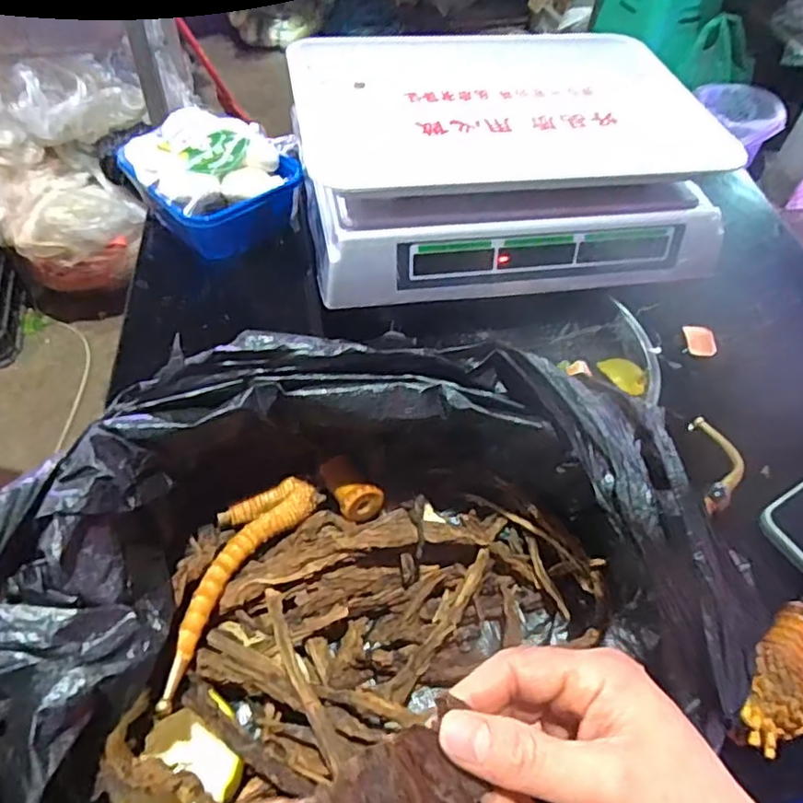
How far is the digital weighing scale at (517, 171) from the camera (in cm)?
55.5
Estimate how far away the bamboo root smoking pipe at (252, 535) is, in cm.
33.9
